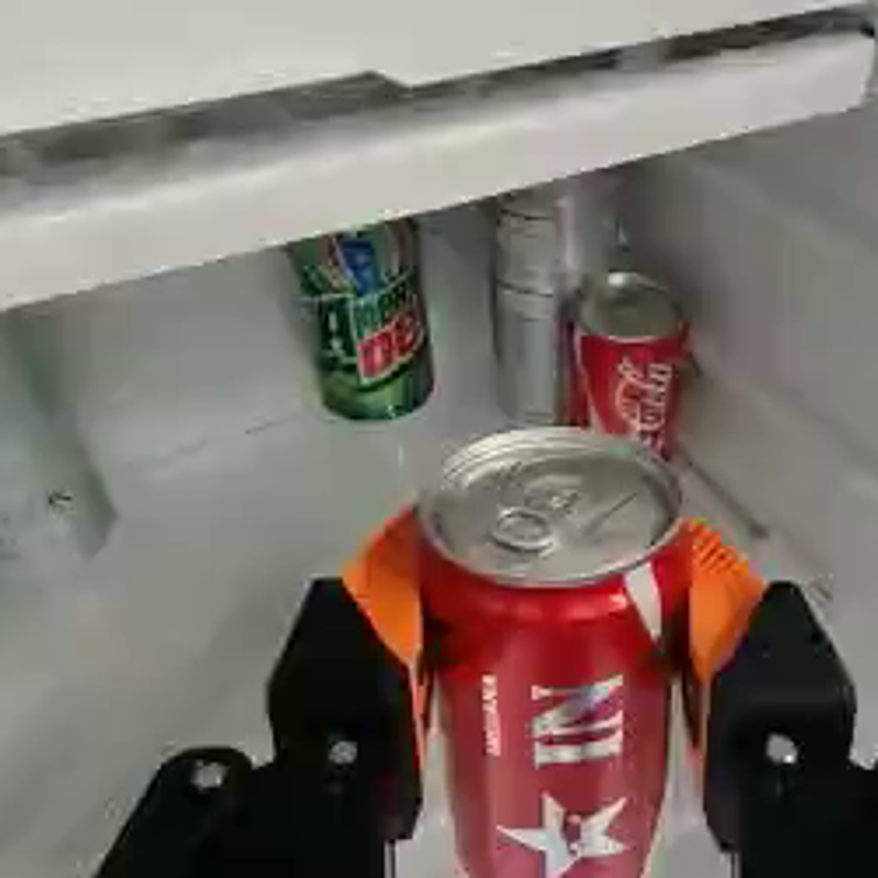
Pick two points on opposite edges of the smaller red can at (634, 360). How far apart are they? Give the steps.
Physical size ~ 5.3 cm
Edge pixels: (570, 349), (684, 369)
Size in the image = sqrt((684 - 570)**2 + (369 - 349)**2) = 116 px
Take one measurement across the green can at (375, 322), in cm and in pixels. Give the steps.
Physical size ~ 5.4 cm
Edge pixels: (317, 335), (423, 313)
Size in the image = sqrt((423 - 317)**2 + (335 - 313)**2) = 108 px
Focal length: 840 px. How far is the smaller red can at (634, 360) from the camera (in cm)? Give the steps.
Distance from the camera = focal length * physical size / size in the image = 840 * 5.3 / 116 = 38.4 cm
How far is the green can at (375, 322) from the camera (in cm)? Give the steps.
Distance from the camera = focal length * physical size / size in the image = 840 * 5.4 / 108 = 42.0 cm
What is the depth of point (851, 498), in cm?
34.3
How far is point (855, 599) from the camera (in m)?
0.363
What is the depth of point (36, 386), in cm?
35.1
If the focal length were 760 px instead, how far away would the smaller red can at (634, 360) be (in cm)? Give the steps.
Distance from the camera = focal length * physical size / size in the image = 760 * 5.3 / 116 = 34.7 cm
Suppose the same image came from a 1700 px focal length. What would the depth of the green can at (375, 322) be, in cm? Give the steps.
Distance from the camera = focal length * physical size / size in the image = 1700 * 5.4 / 108 = 85.0 cm
